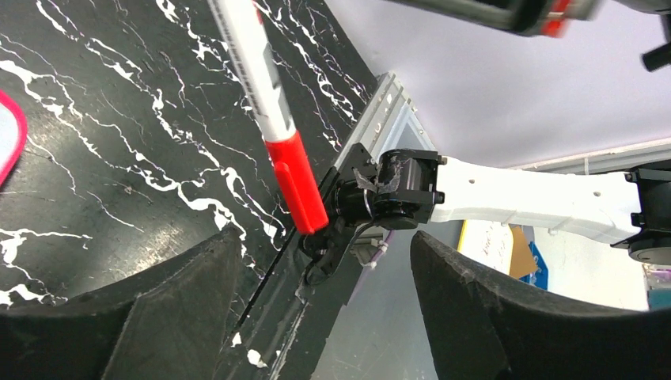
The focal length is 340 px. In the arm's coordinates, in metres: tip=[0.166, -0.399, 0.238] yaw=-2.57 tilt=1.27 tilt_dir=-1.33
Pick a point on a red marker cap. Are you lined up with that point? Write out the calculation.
Red marker cap: pixel (294, 176)
Where the gripper would land if lowered straight down: (146, 256)
Offset right in the image ≈ -0.036 m, ignoring height (the point only appears right of the landing spot because of the viewpoint)
Offset up in the image ≈ 0.014 m
Image right, in the arm's axes = (cos(yaw), sin(yaw)) = (cos(-2.57), sin(-2.57)) = (-0.841, -0.541)
Image up, in the arm's axes = (-sin(yaw), cos(yaw)) = (0.541, -0.841)
Move = offset right × image right + offset up × image up = -0.036 × (-0.841, -0.541) + 0.014 × (0.541, -0.841) = (0.038, 0.008) m
Target = tip + move = (0.166, -0.399) + (0.038, 0.008) = (0.204, -0.391) m
Length of the move = √(0.038² + 0.008²) = 0.039 m
Lined up (within 0.02 m)? 0.039 ≥ 0.02, so no
